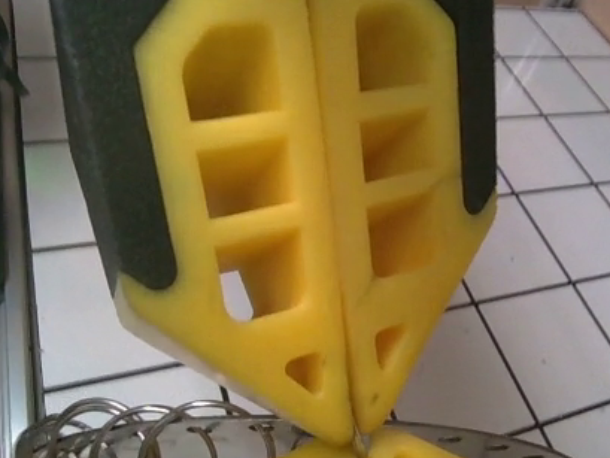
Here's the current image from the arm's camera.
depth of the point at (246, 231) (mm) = 69
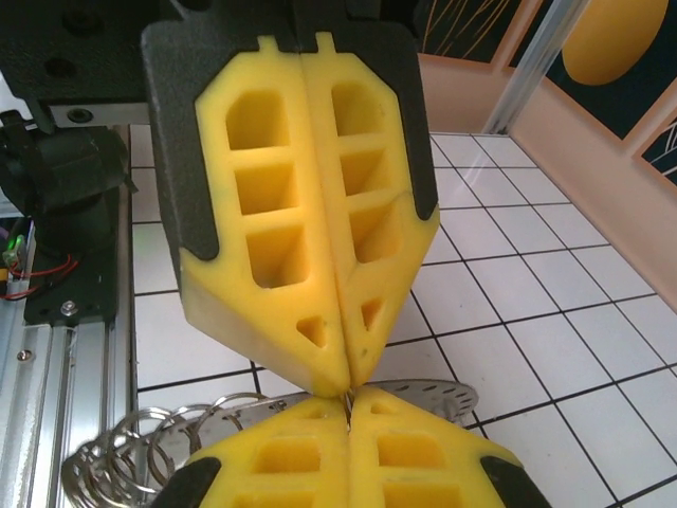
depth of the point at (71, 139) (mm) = 324
